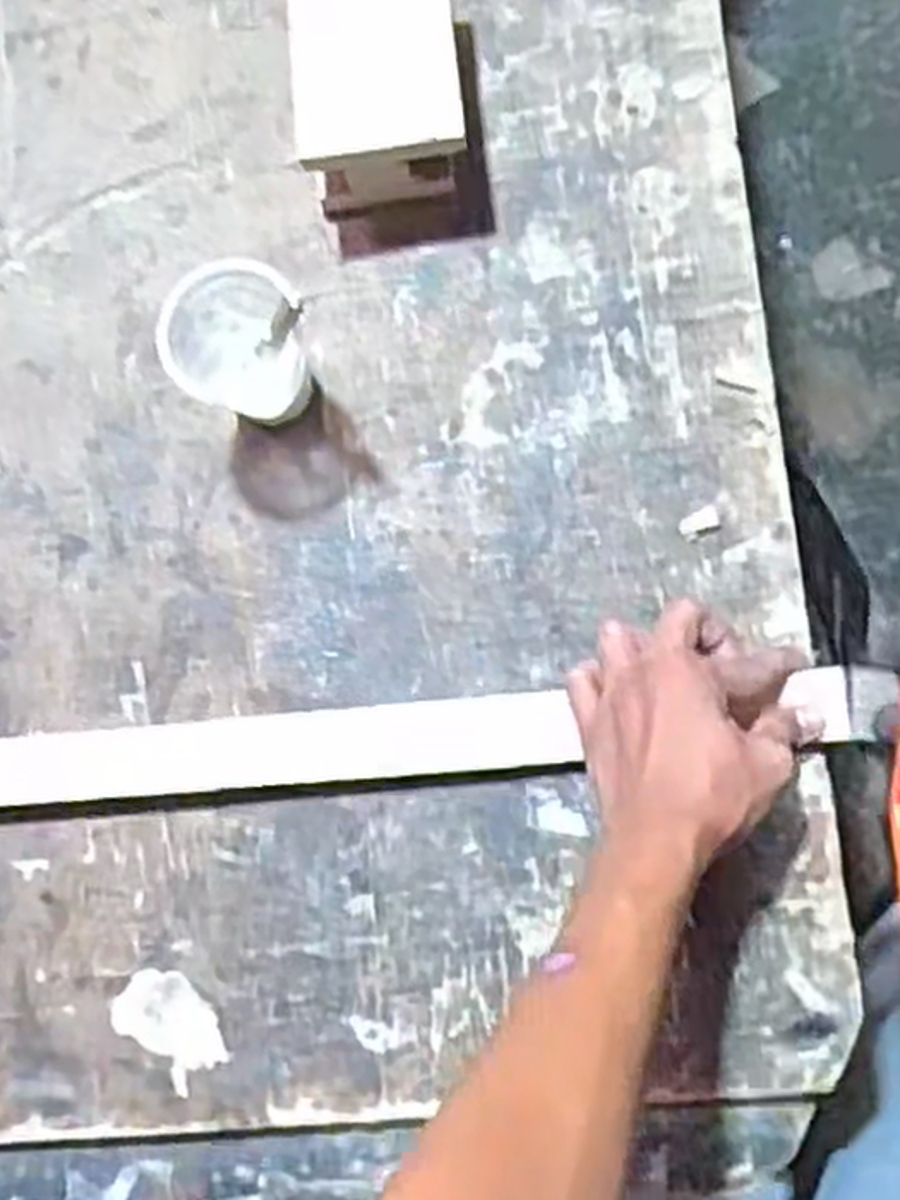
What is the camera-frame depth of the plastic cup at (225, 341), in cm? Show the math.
Edges: (238, 257), (238, 417)
Physical size across the view ≈ 8.4 cm
Size in pixels = 417 − 257 = 160 px
Focal length ≈ 1200 px
Depth = focal length × physical size ÷ size in pixels = 1200 × 8.4 ÷ 160 = 63.0 cm
